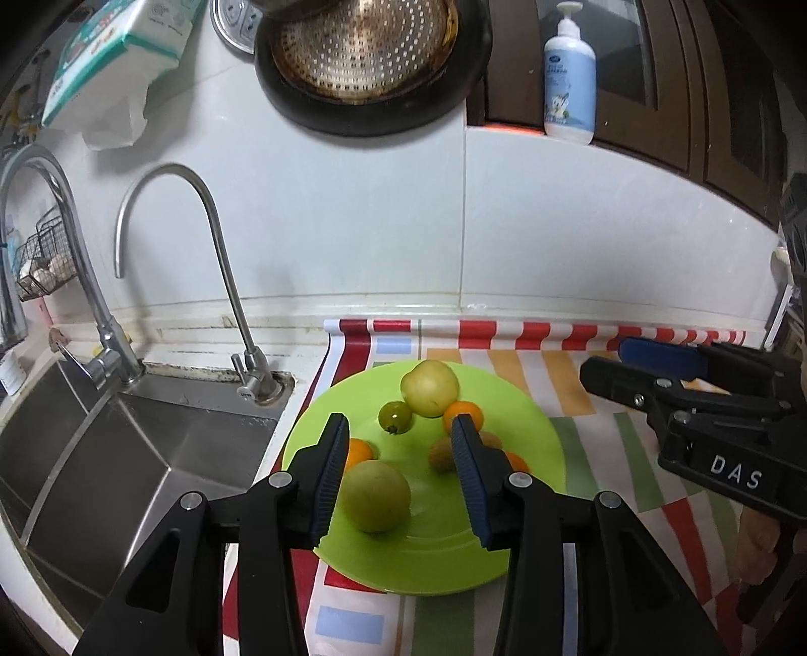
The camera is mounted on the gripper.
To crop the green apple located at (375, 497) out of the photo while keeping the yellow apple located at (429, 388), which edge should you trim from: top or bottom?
bottom
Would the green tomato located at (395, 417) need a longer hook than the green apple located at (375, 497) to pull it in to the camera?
yes
